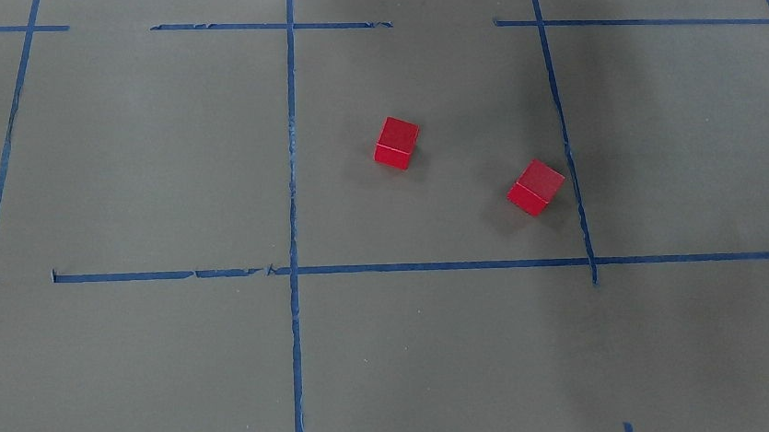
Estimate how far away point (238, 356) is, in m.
0.79
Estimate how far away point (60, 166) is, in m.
0.88
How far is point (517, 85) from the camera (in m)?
0.97
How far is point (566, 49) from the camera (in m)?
1.01
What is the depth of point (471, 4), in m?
1.03
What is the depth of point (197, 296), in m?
0.82
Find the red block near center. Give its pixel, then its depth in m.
(396, 144), 0.862 m
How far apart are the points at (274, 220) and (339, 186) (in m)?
0.10
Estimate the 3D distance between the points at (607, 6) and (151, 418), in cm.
92.1
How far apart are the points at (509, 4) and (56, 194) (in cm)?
75.0
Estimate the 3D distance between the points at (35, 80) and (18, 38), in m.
0.09
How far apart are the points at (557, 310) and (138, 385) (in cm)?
53.8
